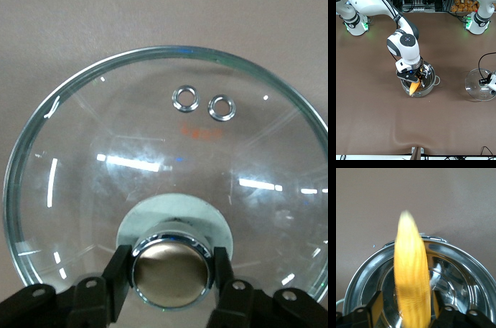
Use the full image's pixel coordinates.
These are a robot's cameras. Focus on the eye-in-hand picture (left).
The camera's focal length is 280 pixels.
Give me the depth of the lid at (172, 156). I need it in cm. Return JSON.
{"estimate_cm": 24.1}
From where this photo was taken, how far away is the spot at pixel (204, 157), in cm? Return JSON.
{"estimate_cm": 24.0}
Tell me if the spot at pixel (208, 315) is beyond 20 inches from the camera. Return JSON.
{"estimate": false}
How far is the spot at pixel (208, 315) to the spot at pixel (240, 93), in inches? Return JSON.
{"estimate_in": 7.3}
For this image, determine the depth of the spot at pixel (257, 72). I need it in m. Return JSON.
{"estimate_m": 0.181}
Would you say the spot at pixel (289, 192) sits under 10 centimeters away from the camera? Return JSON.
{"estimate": false}
